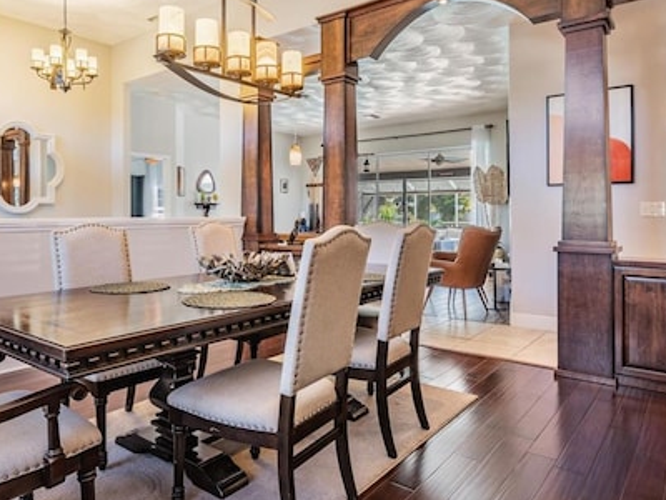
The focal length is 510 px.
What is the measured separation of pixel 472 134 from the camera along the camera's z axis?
9.31 m

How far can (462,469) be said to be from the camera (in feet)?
7.71

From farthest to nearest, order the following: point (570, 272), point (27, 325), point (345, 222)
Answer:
point (345, 222) → point (570, 272) → point (27, 325)

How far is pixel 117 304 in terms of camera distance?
2.07m

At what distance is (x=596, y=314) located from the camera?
3545 millimetres

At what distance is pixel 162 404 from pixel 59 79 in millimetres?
3988

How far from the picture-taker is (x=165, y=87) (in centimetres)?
677

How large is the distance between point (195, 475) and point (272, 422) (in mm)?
617

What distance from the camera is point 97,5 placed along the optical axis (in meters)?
5.28

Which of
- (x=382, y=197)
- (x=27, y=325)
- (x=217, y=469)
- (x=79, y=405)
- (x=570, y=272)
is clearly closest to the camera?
(x=27, y=325)

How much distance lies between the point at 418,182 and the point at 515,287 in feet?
18.2

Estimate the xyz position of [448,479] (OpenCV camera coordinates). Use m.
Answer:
(0.47, 0.94, 2.26)

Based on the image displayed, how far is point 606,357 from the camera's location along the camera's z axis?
3.52m

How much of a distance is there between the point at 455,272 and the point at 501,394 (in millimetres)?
2402

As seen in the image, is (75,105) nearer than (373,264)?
No

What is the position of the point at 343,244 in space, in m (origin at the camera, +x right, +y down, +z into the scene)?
(0.03, -0.02, 1.83)

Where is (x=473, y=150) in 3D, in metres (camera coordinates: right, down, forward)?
(2.44, -1.76, 9.28)

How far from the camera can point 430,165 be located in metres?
10.3

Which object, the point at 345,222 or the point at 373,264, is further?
the point at 345,222

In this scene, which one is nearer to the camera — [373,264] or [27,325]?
[27,325]

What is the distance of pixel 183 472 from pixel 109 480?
360mm

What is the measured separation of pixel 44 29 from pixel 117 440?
18.1ft

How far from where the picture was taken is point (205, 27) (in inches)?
107
